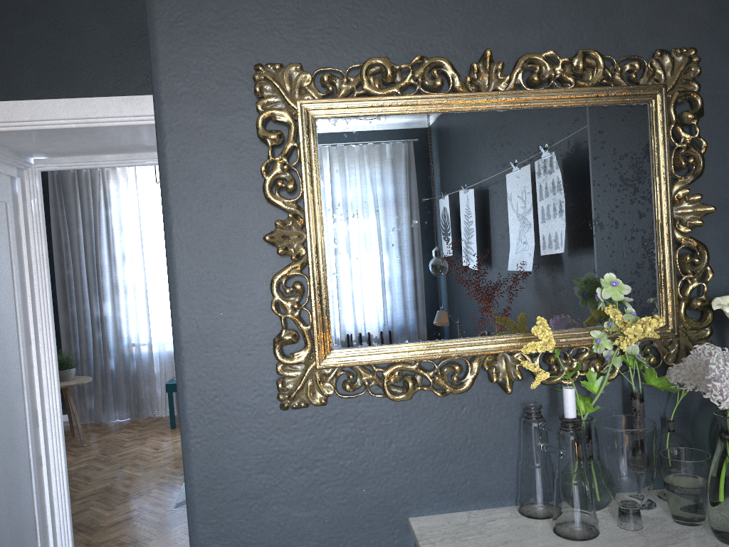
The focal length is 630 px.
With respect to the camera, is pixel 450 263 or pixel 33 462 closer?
pixel 450 263

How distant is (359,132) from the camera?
1.42m

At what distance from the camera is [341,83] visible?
1410 millimetres

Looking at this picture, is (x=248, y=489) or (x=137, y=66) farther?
(x=137, y=66)

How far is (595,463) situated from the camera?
145 centimetres

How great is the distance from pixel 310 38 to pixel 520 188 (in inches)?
23.1

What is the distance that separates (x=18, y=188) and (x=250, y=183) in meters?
2.39

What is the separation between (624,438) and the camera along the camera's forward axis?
4.24 ft

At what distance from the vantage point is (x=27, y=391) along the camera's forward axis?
3186 mm

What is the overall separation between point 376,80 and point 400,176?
0.71 ft

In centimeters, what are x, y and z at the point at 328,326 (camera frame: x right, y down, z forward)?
(-8, 10, 142)

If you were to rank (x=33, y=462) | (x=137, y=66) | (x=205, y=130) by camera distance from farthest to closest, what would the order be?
(x=33, y=462) > (x=137, y=66) > (x=205, y=130)

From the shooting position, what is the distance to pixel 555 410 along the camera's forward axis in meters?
1.51

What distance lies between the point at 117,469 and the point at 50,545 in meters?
1.94

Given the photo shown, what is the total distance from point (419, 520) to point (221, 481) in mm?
466

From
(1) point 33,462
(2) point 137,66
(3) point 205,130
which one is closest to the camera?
(3) point 205,130

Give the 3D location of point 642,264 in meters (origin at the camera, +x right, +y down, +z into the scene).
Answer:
(0.66, -0.05, 1.50)

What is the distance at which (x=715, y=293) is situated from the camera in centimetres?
155

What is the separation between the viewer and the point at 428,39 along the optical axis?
1.45m

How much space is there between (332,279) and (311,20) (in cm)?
59

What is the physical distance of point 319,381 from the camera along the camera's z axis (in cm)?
142

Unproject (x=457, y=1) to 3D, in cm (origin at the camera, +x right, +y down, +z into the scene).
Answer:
(21, -65, 146)

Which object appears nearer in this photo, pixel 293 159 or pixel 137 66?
pixel 293 159
